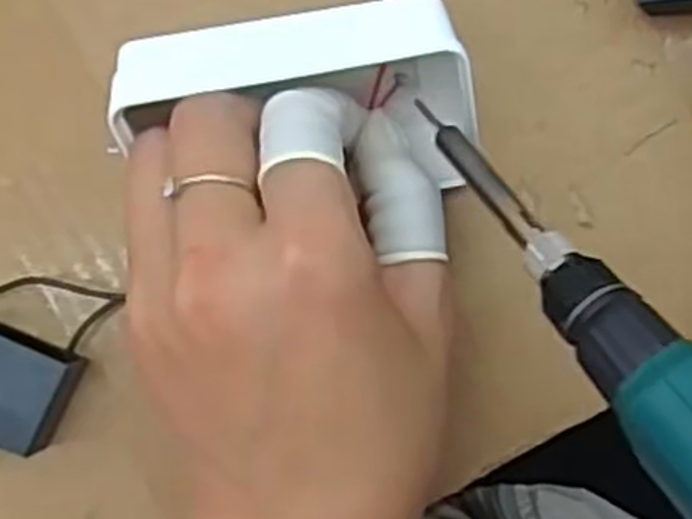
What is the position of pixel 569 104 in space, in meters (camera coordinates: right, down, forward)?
(0.071, -0.049, 0.312)

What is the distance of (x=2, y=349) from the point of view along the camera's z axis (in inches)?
12.11

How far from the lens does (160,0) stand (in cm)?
32.2

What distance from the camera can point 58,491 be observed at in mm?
326

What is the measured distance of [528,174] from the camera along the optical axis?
1.026ft

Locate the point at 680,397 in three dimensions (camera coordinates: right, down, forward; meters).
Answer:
(0.070, 0.029, 0.200)

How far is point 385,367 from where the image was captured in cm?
24.6

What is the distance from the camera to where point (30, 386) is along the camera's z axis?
30.7cm

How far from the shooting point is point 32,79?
325 mm

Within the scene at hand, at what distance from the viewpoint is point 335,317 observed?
9.24 inches

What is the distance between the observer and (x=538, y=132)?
1.025ft
